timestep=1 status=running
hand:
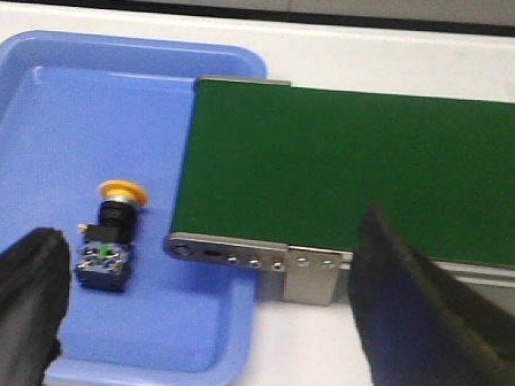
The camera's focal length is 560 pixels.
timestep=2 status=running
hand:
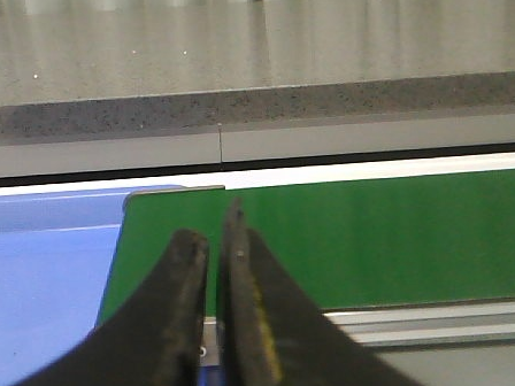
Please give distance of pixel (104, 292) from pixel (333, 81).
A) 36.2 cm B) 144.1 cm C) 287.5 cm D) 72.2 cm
A
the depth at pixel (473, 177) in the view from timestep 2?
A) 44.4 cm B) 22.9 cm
A
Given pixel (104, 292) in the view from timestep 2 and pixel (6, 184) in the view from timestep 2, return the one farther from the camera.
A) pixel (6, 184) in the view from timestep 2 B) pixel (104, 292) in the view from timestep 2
A
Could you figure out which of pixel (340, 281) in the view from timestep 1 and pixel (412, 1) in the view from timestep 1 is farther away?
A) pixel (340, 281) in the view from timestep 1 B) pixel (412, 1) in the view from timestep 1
B
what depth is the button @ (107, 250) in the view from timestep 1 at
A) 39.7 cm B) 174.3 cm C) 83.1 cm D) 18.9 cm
A
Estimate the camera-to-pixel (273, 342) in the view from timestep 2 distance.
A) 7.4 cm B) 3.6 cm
A
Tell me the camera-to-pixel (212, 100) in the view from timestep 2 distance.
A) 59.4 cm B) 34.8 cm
A
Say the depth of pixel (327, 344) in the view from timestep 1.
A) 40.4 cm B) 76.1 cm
A
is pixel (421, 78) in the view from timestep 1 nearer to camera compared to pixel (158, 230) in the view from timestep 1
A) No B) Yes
A
